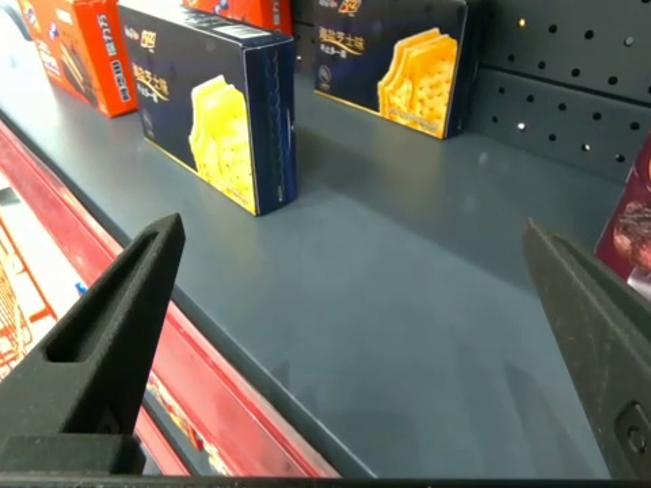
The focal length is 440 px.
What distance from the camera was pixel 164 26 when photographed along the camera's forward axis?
0.792 feet

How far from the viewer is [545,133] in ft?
1.002

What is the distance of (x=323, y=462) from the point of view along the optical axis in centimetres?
16.0

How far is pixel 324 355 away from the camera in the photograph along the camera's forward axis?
18.8 cm

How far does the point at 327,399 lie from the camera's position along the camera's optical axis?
17.3 centimetres

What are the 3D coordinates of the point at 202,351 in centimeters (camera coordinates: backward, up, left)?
(-20.2, -4.9, 5.6)

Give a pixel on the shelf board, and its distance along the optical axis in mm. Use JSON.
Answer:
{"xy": [407, 271], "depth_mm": 224}

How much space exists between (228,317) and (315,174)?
0.124m

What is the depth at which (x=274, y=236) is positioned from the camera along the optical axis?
0.246 metres

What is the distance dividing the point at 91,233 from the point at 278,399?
169 millimetres

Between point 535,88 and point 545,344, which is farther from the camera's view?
point 535,88

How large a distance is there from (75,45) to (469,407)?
1.260 ft

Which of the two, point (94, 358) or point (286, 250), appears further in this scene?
point (286, 250)

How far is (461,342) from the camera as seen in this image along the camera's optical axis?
0.631 feet

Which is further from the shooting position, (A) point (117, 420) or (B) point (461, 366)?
(B) point (461, 366)

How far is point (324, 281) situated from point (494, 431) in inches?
3.89

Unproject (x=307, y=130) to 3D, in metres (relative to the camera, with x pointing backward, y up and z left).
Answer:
(-0.337, 0.086, 0.014)

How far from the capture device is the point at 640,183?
7.37 inches
